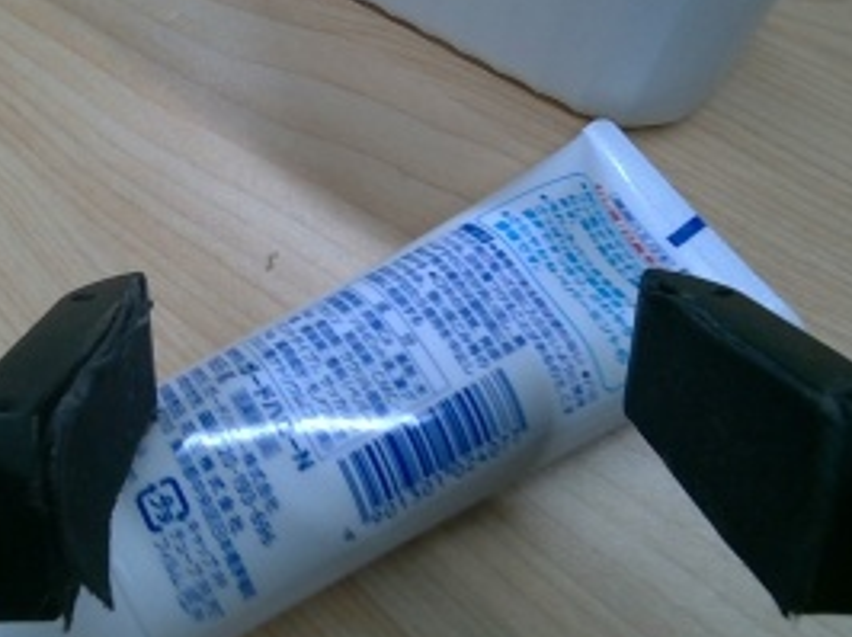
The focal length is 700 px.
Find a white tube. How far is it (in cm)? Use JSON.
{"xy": [440, 379], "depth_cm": 11.8}
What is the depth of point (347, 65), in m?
0.181
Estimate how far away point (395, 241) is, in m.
0.158
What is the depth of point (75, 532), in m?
0.068
